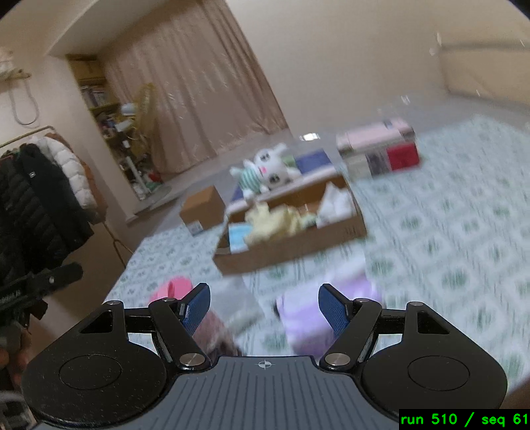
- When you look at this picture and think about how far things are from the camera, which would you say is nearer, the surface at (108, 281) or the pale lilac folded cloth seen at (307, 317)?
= pale lilac folded cloth seen at (307, 317)
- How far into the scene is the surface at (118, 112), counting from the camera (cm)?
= 203.7
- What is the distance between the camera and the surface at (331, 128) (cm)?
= 131.3
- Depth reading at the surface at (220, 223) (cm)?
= 83.9
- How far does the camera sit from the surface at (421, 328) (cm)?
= 7.3
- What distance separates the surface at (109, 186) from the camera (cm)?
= 171.3
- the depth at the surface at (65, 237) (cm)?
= 92.1
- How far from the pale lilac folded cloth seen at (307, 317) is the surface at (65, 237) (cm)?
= 119.5
